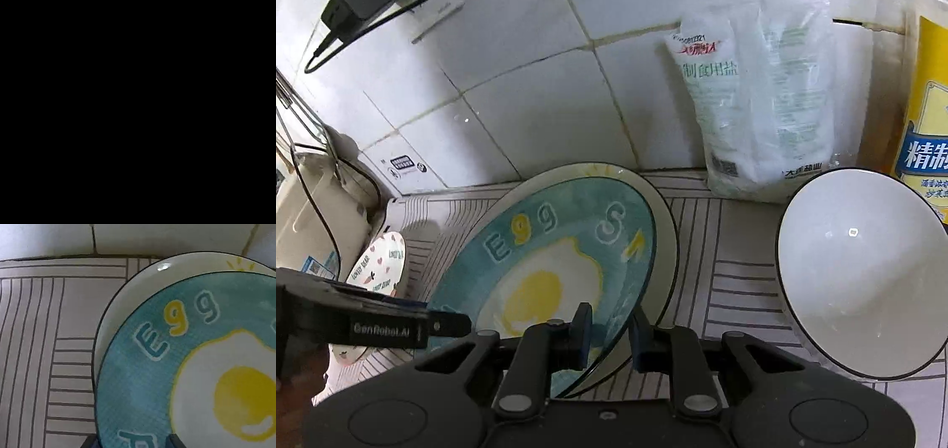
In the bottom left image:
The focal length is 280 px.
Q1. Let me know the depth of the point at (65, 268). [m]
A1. 0.26 metres

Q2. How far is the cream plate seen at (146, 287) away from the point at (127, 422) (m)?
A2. 0.10 metres

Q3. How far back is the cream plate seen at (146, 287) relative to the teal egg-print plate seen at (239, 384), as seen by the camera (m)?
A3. 0.03 metres

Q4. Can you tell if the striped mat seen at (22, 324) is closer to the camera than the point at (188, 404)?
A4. no

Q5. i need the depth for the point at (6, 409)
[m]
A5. 0.20 metres

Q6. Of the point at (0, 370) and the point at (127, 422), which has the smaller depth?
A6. the point at (127, 422)

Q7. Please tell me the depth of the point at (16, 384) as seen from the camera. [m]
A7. 0.21 metres

